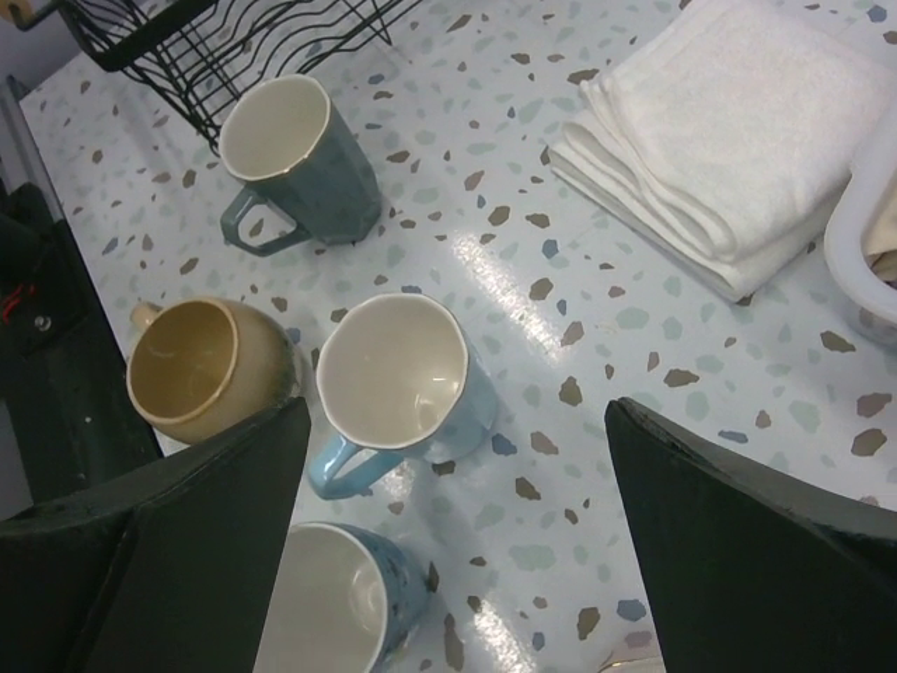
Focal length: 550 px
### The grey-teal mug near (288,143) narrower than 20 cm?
Yes.

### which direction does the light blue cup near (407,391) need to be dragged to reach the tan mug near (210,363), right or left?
left

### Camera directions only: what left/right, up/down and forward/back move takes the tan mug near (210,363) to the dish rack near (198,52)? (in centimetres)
left 8.7, up 31.6 and forward 16.0

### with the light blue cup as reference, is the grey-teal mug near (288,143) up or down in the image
up

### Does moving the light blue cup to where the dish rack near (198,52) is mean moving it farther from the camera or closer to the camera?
farther

